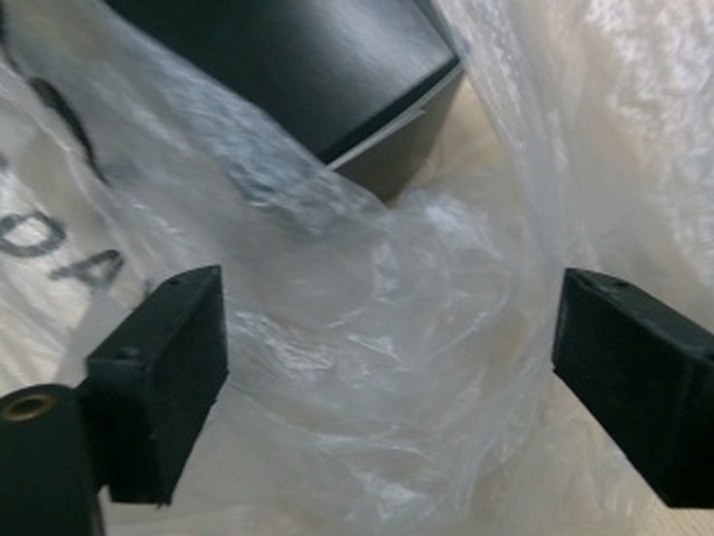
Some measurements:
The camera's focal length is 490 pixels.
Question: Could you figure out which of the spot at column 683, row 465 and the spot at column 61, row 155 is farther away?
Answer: The spot at column 61, row 155

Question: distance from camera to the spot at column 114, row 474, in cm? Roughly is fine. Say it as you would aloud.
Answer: Seven centimetres

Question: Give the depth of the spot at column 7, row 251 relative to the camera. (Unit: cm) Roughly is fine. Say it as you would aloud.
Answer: Twelve centimetres

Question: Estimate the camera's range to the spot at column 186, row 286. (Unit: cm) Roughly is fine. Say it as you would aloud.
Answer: Nine centimetres

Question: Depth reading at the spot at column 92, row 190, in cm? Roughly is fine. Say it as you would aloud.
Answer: Twelve centimetres

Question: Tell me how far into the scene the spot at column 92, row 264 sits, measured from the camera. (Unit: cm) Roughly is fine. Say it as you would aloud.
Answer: Twelve centimetres

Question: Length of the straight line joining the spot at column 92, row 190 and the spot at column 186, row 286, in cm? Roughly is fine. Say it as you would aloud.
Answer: Six centimetres

